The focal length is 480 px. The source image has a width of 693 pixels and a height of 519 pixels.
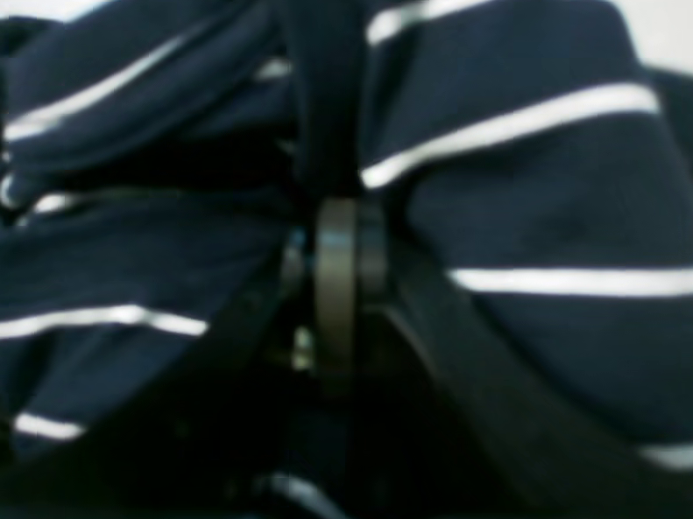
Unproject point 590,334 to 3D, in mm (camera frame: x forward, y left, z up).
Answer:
(77, -39, -12)

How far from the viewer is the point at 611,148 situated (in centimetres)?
7.9

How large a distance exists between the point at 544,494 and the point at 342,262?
53 millimetres

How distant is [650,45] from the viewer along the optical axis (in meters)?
0.117

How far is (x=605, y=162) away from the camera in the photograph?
7.9 cm

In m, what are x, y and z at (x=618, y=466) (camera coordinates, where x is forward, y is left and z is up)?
(0.052, -0.030, -0.023)

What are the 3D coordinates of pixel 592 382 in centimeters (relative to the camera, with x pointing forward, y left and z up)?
(7.5, -3.9, -1.9)

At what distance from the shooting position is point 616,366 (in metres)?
0.075

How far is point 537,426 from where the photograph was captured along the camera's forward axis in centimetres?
5.7

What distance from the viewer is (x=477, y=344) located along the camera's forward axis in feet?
0.231

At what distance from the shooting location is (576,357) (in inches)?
3.02

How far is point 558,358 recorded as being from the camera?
0.254 feet

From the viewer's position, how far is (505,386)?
63 millimetres
